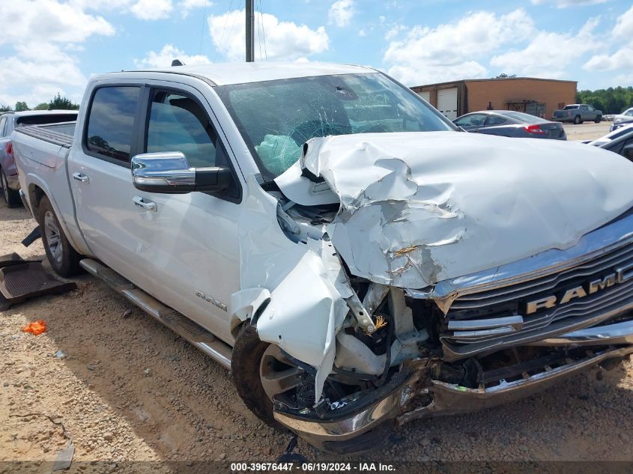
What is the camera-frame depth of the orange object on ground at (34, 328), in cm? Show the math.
Opposite edges: (22, 331), (46, 323)
Real span across the line of sight ≈ 21.3 cm
Span in pixels = √((46 − 22)² + (331 − 323)²) = 25 px
Focal length ≈ 520 px
Distance from the camera = focal length × real span ÷ span in pixels = 520 × 21.3 ÷ 25 = 443.0 cm
